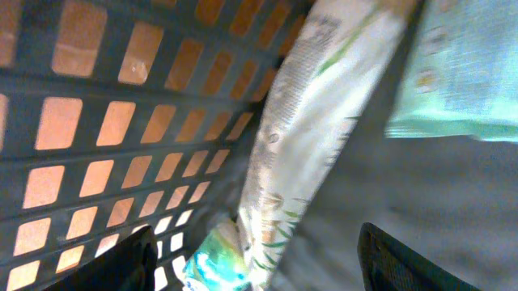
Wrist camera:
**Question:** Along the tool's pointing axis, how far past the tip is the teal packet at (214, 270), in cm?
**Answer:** Roughly 7.5 centimeters.

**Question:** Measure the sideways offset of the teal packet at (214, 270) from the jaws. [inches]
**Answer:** 1.4 inches to the left.

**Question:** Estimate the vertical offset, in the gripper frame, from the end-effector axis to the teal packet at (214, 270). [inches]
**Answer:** 4.4 inches down.

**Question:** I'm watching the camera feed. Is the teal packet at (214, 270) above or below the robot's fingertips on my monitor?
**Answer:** Below.

